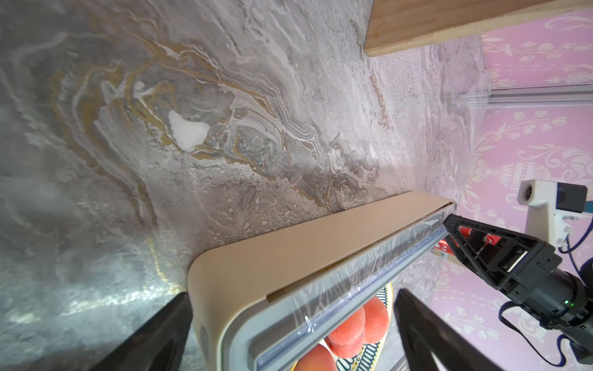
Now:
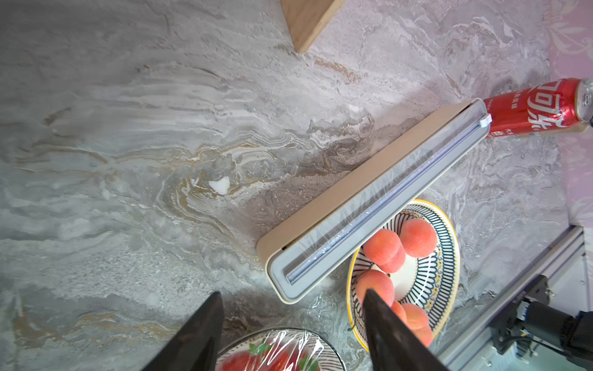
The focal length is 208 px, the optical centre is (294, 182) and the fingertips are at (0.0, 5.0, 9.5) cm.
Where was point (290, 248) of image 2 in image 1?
[281, 301]
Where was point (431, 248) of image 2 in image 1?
[382, 335]
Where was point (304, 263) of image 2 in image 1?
[288, 338]
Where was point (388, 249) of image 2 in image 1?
[356, 327]
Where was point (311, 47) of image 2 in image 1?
[375, 59]
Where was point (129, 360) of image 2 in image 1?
out of view
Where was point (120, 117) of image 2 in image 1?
out of view
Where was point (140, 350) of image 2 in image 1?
out of view
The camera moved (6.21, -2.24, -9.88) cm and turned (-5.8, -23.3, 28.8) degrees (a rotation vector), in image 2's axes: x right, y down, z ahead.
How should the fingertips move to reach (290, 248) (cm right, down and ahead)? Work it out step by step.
Match in image 1: (281, 301)
Lens distortion: small
Corrected for the turn = (281, 301) rotated by (5.8, 23.3, -28.8) degrees = (423, 256)
Shift in x = 423 − 290 = 133 px
Pixels from centre = 423 − 294 = 129 px
Depth = (focal length × move right − pixels from centre × move ahead) / shift = (208 × 6.21 − 129 × (-9.88)) / 133 = (1291.68 − (-1274.52)) / 133 = 2566.2 / 133 = 19.3 cm
Right of the camera ≈ -0.4 cm
Down from the camera ≈ 5.7 cm
Offset = (right, down, depth) − fingertips = (-0.4, 5.7, 19.3) − (0.0, 5.0, 9.5) = (-0.4, 0.7, 9.8) cm
Between the fingers? no
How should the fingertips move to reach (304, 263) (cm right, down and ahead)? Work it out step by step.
Match in image 1: (288, 338)
Lens distortion: small
Corrected for the turn = (288, 338) rotated by (5.8, 23.3, -28.8) degrees = (451, 289)
Shift in x = 451 − 304 = 147 px
Pixels from centre = 451 − 294 = 157 px
Depth = (focal length × move right − pixels from centre × move ahead) / shift = (208 × 6.21 − 157 × (-9.88)) / 147 = (1291.68 − (-1551.16)) / 147 = 2842.84 / 147 = 19.3 cm
Right of the camera ≈ 1.0 cm
Down from the camera ≈ 7.1 cm
Offset = (right, down, depth) − fingertips = (1.0, 7.1, 19.3) − (0.0, 5.0, 9.5) = (1.0, 2.1, 9.8) cm
Between the fingers? no
